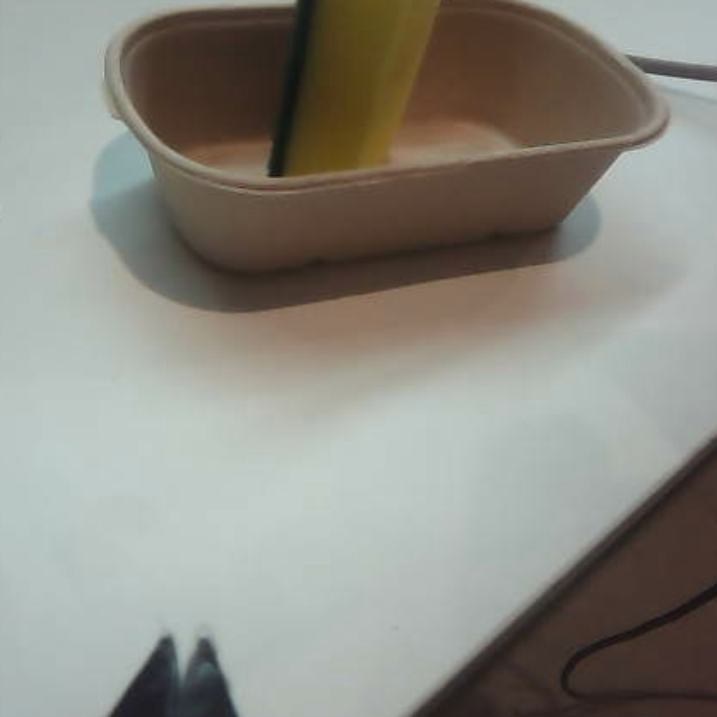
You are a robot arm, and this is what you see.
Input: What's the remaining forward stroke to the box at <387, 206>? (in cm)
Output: 17.5 cm.
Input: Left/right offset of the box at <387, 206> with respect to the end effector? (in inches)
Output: Approximately 1.9 in to the right.
